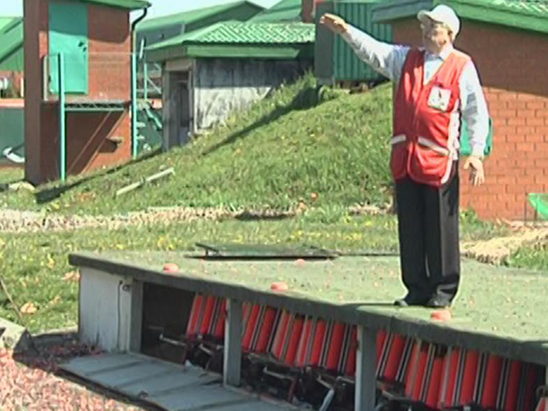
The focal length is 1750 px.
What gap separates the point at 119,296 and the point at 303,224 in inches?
415

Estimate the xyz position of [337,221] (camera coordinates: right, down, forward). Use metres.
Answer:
(0.86, 0.21, 23.96)

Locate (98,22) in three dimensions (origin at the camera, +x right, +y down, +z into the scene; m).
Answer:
(-4.20, -4.38, 42.19)

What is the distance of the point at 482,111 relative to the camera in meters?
8.96

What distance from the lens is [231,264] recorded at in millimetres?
12627

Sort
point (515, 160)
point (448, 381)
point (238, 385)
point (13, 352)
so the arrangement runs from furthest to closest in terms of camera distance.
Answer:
point (515, 160) > point (13, 352) > point (238, 385) > point (448, 381)

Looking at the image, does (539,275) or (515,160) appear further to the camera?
(515,160)

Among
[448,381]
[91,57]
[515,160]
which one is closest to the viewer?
[448,381]

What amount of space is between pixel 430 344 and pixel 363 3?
2422cm

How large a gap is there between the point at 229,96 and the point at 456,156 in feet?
87.7

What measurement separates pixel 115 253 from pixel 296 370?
3.84 meters

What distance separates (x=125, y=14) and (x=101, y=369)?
31.2 meters

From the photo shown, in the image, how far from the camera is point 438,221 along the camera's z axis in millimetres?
9091

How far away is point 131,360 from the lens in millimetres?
12396

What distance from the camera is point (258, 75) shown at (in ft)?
117

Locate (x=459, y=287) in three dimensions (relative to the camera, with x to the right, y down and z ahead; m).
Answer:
(1.09, 0.48, 10.23)

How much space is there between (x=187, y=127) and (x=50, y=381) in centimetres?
2453

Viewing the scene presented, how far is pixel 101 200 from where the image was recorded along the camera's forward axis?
30964 mm

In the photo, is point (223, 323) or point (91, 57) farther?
point (91, 57)

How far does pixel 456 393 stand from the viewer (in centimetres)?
851

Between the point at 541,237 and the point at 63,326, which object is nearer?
the point at 63,326

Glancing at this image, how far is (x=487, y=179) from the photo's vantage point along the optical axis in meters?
23.7

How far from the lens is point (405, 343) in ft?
30.1
